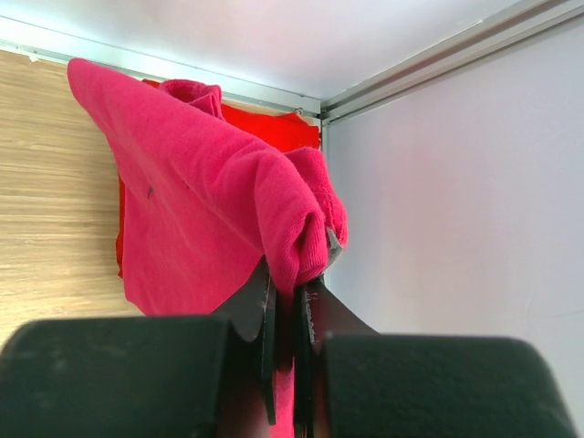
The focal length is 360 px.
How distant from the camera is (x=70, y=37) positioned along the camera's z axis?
14.04 inches

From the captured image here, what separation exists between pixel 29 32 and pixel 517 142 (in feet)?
1.570

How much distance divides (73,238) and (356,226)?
1.159ft

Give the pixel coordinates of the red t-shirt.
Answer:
[274,128]

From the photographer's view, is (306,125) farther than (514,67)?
Yes

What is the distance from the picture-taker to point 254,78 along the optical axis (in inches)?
18.67

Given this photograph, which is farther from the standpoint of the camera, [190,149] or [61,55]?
[61,55]

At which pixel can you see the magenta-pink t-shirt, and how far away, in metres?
(192, 201), 0.165 metres

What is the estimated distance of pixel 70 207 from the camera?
1.144 feet

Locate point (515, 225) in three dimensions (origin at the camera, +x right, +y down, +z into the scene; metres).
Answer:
(0.214, 0.007, 0.342)

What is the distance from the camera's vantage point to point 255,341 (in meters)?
0.065

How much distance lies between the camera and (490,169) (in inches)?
14.33

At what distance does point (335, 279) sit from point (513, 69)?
35.0 centimetres

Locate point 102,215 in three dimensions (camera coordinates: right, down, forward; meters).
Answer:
(-0.196, -0.003, 0.364)

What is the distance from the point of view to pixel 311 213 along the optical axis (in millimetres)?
103

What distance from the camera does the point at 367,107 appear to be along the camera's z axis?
19.93 inches

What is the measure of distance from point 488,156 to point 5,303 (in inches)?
19.02

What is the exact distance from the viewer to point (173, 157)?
0.522ft

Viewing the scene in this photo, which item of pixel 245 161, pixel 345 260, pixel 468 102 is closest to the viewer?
pixel 245 161
